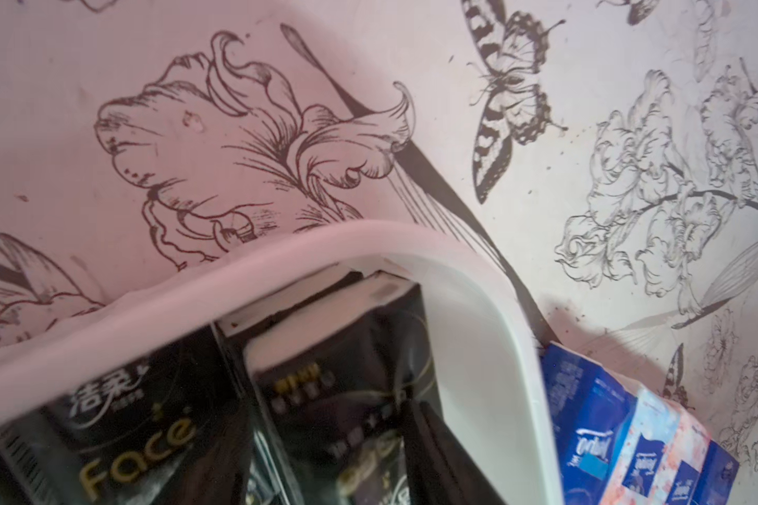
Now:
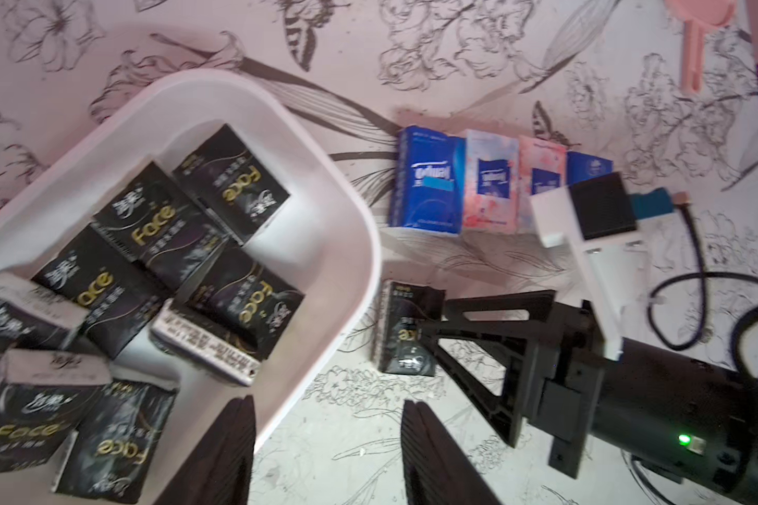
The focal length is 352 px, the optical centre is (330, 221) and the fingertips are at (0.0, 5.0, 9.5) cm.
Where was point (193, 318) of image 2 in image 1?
out of view
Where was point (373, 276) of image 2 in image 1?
out of view
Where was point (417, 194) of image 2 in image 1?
[567, 477]
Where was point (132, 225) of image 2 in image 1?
[90, 449]
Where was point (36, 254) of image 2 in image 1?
out of view
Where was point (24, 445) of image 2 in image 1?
out of view
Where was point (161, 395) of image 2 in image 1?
out of view
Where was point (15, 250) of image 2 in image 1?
out of view
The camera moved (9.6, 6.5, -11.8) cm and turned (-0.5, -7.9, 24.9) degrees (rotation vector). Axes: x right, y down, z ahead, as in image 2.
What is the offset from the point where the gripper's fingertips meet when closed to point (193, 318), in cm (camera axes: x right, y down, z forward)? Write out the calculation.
Same point in image 1: out of view, so can't triangulate
Estimated depth: about 19.5 cm
Right of the camera: about -7.6 cm
Down from the camera: about 5.0 cm
Offset = (right, down, depth) - fingertips = (-7.6, 5.0, 19.5) - (0.0, 5.0, 9.5) = (-7.6, 0.0, 10.0) cm
Would the fingertips close on that exact spot? no
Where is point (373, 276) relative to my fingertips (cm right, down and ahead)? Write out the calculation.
Same point in image 1: out of view, so can't triangulate
Estimated depth: about 20.4 cm
Right of the camera: about 2.4 cm
Down from the camera: about 3.0 cm
Offset = (right, down, depth) - fingertips = (2.4, 3.0, 20.4) - (0.0, 5.0, 9.5) = (2.4, -2.0, 10.9) cm
Would the fingertips close on that exact spot? no
